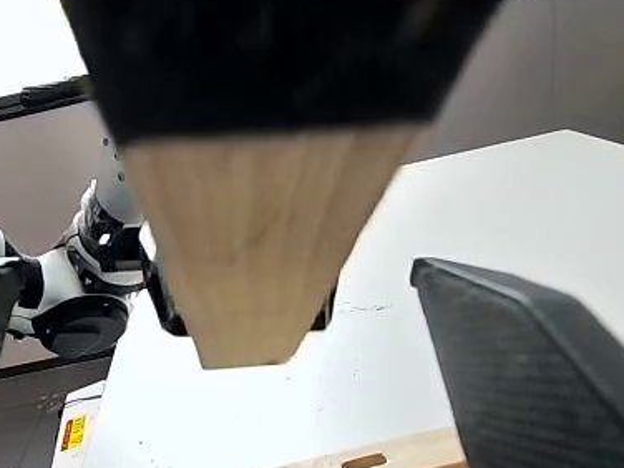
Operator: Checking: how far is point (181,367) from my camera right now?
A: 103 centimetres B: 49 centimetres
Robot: B
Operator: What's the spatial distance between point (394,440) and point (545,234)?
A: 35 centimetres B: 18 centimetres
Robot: A
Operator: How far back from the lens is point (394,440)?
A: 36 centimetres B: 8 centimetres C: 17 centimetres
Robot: A
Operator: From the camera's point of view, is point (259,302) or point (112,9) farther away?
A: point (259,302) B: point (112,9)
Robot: A
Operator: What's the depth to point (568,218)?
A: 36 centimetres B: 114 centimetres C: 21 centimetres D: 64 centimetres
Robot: D
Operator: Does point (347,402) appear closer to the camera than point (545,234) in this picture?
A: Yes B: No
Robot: A
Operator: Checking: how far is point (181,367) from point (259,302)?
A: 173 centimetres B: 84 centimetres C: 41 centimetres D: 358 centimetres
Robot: C
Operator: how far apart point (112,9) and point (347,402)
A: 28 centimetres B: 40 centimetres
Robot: B
